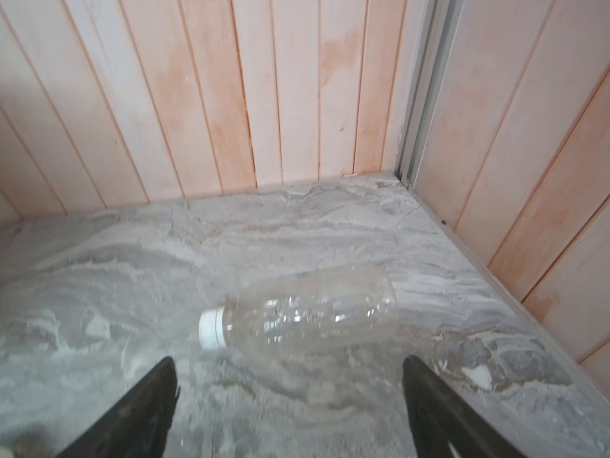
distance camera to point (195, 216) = 0.386 metres
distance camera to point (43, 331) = 0.249 metres
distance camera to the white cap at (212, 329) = 0.206 metres
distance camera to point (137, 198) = 0.447 metres
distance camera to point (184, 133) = 0.404 metres
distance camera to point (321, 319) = 0.260 metres
